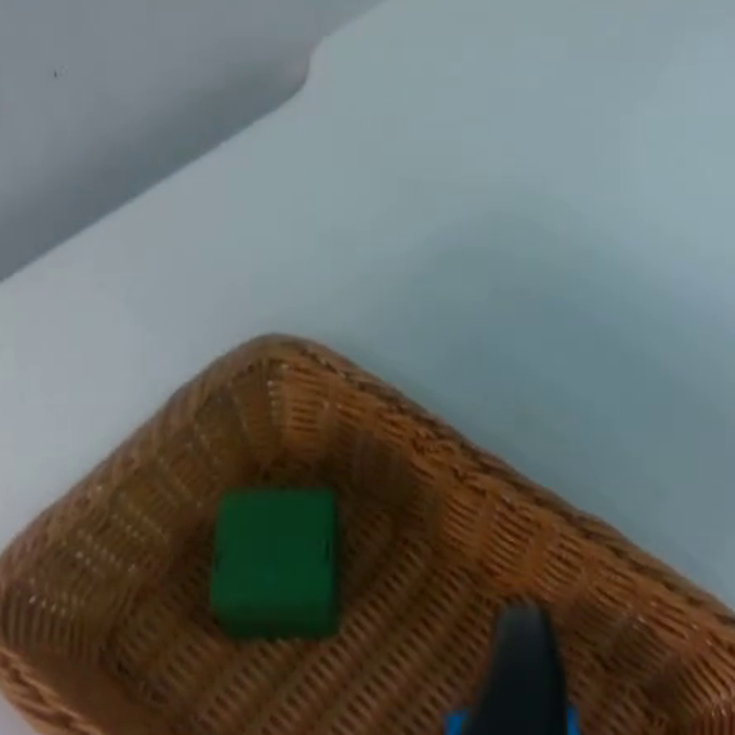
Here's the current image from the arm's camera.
Operator: What does the green cube measure across, in cm?
Robot: 5.0 centimeters
